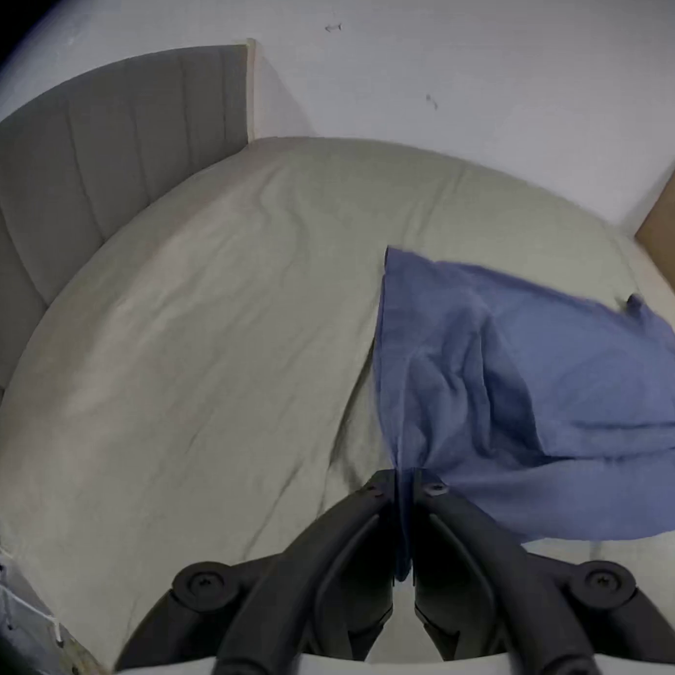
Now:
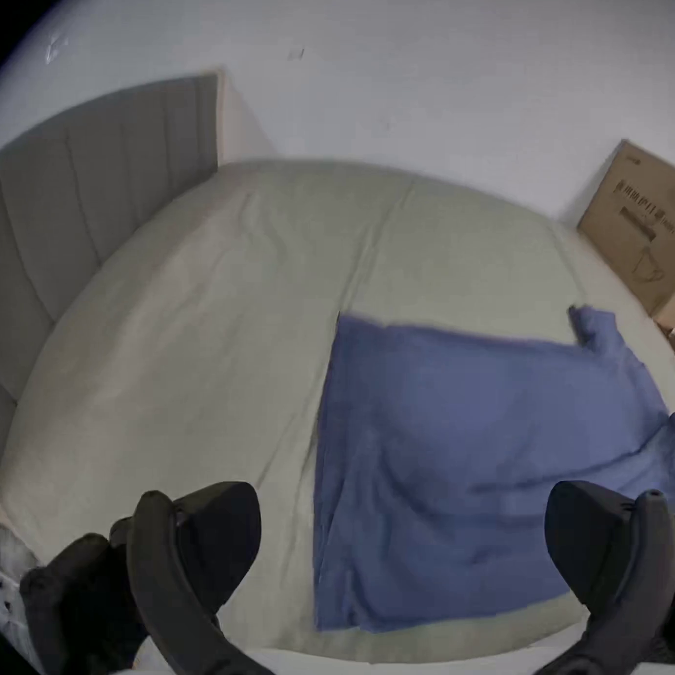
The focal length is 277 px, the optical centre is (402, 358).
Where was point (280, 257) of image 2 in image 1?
[299, 240]
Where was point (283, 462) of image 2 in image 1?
[270, 533]
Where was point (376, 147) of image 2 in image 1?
[424, 129]
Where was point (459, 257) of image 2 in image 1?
[520, 257]
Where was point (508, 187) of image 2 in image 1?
[566, 185]
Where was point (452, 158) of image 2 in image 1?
[507, 147]
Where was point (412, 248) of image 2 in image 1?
[466, 241]
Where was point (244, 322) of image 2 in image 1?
[239, 323]
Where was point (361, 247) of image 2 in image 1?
[402, 235]
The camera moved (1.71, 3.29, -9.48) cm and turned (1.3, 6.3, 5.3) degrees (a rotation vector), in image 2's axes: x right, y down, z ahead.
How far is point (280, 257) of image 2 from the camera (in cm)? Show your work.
Same point in image 1: (299, 240)
Lens distortion: too large to triangulate
Estimated depth ≈ 40.2 cm
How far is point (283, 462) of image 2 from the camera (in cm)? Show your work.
Same point in image 1: (270, 533)
Lens distortion: too large to triangulate
Estimated depth ≈ 23.1 cm
